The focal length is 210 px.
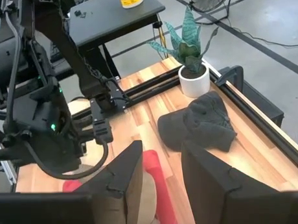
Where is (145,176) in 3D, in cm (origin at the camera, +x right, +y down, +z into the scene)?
(-0.7, 14.9, 48.2)

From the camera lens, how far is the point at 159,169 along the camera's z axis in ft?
1.575

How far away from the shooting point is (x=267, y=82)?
5.973ft

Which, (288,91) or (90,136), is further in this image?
(288,91)

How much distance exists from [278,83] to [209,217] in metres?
2.031

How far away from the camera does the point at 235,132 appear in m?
0.527

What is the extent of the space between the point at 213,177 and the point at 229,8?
335.1 cm

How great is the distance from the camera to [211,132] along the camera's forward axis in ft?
1.764

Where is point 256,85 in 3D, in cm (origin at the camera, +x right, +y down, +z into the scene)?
(92.3, -22.3, 183.2)

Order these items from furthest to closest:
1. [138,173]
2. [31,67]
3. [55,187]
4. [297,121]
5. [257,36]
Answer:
[257,36] > [297,121] > [55,187] > [31,67] > [138,173]

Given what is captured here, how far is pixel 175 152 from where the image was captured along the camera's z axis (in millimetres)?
577

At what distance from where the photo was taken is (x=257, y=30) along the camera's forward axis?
2374 millimetres

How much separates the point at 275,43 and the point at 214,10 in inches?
44.38

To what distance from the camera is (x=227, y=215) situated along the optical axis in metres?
0.061

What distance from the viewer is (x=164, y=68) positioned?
0.846m

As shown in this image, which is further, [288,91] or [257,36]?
[257,36]

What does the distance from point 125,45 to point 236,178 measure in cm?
303.4
